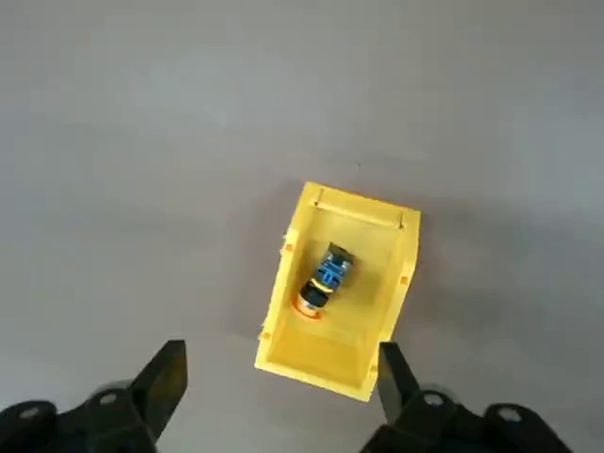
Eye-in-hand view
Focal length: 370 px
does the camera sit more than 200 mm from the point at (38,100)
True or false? True.
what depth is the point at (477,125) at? 349 mm.
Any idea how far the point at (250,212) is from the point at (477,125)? 241 mm.
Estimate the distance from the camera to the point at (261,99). 367 mm.
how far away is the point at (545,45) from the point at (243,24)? 282 mm.
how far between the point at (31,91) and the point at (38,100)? 11 mm.
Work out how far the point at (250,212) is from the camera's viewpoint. 393 mm.
